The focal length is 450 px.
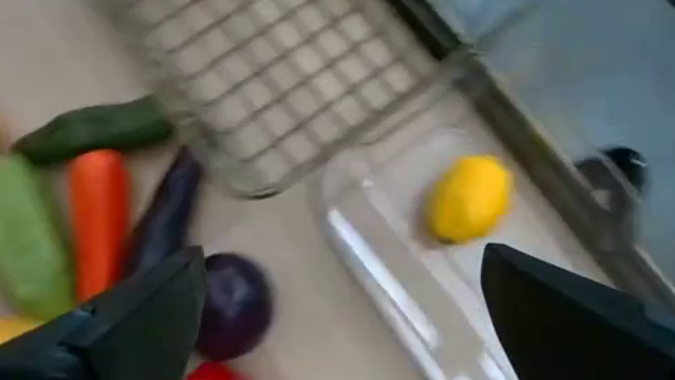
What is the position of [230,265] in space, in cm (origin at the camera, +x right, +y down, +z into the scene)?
(-6.8, 4.8, 28.0)

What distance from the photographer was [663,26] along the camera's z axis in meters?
1.28

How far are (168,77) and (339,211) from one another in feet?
0.58

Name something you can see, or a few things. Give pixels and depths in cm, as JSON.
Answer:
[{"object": "lemon", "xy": [469, 200], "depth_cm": 31.5}]

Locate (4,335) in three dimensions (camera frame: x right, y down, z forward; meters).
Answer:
(-0.200, 0.087, 0.249)

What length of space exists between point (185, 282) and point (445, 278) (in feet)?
0.93

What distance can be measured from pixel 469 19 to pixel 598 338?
36.3 centimetres

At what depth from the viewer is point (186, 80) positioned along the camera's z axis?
14.17 inches

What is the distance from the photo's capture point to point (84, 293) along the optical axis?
28.8cm

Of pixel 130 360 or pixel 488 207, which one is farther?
pixel 488 207

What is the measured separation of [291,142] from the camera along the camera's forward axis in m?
0.35

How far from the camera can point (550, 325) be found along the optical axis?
0.08 m

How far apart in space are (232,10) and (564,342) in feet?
1.21

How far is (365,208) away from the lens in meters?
0.35

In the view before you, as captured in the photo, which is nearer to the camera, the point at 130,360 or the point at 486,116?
the point at 130,360

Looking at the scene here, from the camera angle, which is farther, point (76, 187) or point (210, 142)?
point (210, 142)

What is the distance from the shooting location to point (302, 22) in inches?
14.86

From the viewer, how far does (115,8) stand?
36.4 centimetres
